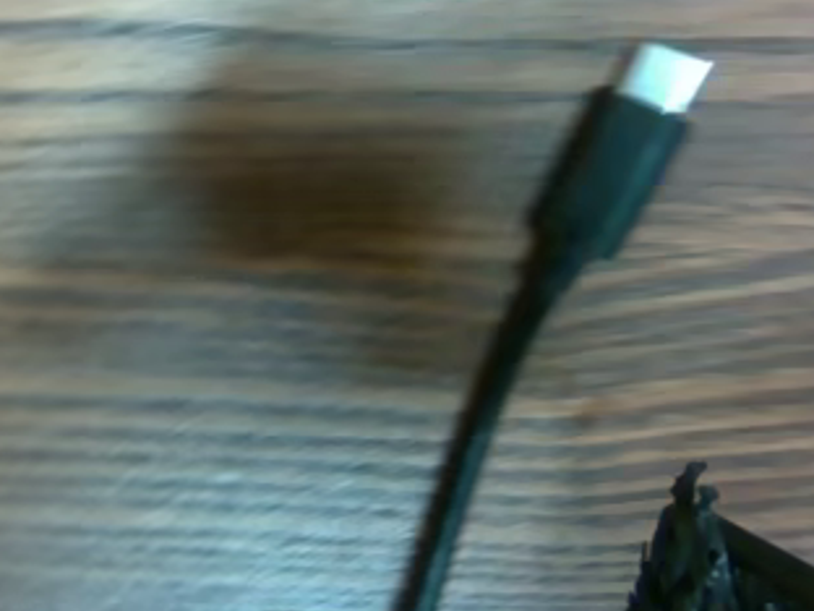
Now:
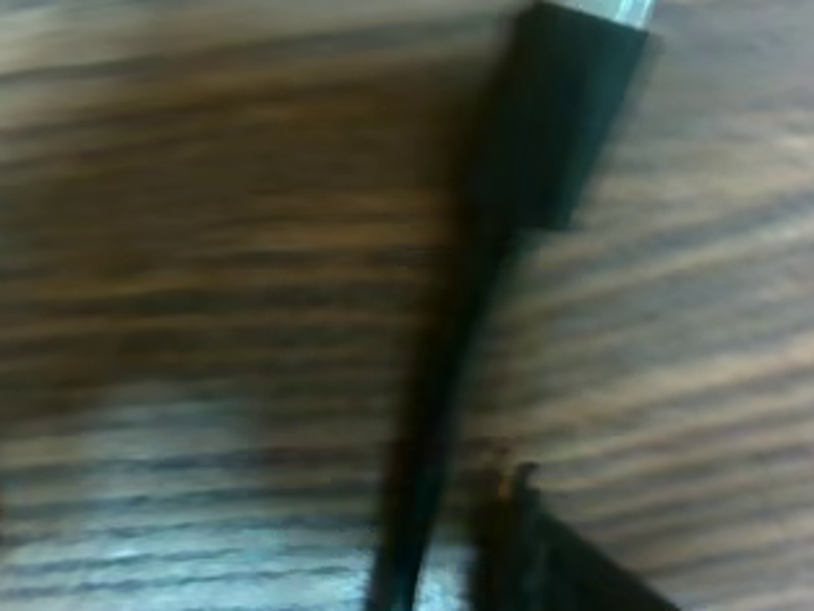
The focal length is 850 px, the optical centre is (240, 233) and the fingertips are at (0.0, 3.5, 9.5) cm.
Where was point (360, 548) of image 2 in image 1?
[417, 495]
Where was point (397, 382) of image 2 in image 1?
[469, 364]
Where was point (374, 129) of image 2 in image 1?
[471, 166]
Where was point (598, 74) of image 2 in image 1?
[647, 149]
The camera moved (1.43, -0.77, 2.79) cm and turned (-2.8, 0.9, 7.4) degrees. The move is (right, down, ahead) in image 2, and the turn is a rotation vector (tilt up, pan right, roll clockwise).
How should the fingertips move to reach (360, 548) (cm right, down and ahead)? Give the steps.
Same point in image 1: (417, 495)
Lens distortion: small
With the camera's turn undone = (417, 495) rotated by (2.8, -0.9, -7.4) degrees = (430, 426)
Shift in y = 426 - 548 = -122 px
Pixels from centre = 426 - 233 = 193 px
Depth = (focal length * move down - pixels from centre * move ahead) / shift = (850 * (-0.77) - 193 * 2.79) / (-122) = (-654.5 - 538.47) / (-122) = -1192.97 / (-122) = 9.8 cm
Right of the camera = (x - centre x) * depth / focal length = (360 - 240) * 9.8 / 850 = 1.4 cm
Down from the camera = (y - centre y) * depth / focal length = (548 - 233) * 9.8 / 850 = 3.6 cm
From the fingertips = (right, down, depth) - fingertips = (1.4, 3.6, 9.8) - (0.0, 3.5, 9.5) = (1.4, 0.1, 0.3) cm
Between the fingers? yes
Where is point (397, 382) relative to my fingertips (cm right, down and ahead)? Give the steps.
Same point in image 1: (469, 364)
Lens distortion: small
With the camera's turn undone = (469, 364) rotated by (2.8, -0.9, -7.4) degrees = (466, 292)
Shift in y = 292 - 382 = -90 px
Pixels from centre = 292 - 233 = 59 px
Depth = (focal length * move down - pixels from centre * move ahead) / shift = (850 * (-0.77) - 59 * 2.79) / (-90) = (-654.5 - 164.61) / (-90) = -819.11 / (-90) = 9.1 cm
Right of the camera = (x - centre x) * depth / focal length = (397 - 240) * 9.1 / 850 = 1.7 cm
Down from the camera = (y - centre y) * depth / focal length = (382 - 233) * 9.1 / 850 = 1.6 cm
From the fingertips = (right, down, depth) - fingertips = (1.7, 1.6, 9.1) - (0.0, 3.5, 9.5) = (1.7, -1.9, -0.4) cm
Between the fingers? no
